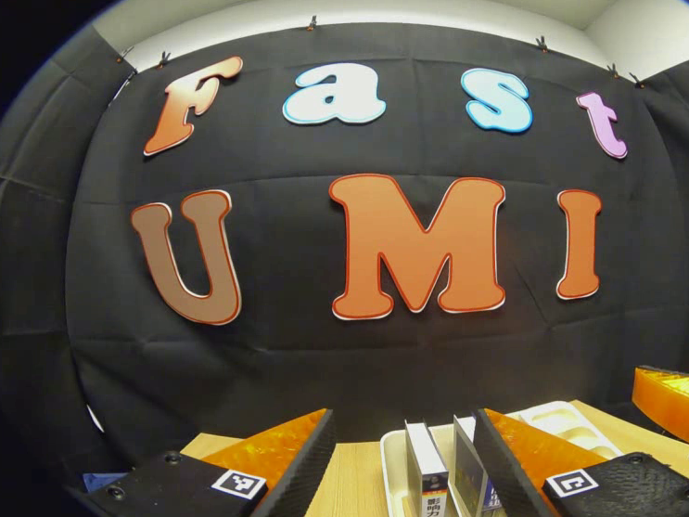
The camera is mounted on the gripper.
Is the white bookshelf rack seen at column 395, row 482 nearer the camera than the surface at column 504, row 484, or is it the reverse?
the surface at column 504, row 484
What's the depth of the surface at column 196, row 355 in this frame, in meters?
0.617m
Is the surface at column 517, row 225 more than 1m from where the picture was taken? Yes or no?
no
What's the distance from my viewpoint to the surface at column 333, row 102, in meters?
0.579m
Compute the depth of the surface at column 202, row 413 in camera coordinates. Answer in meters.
0.638m
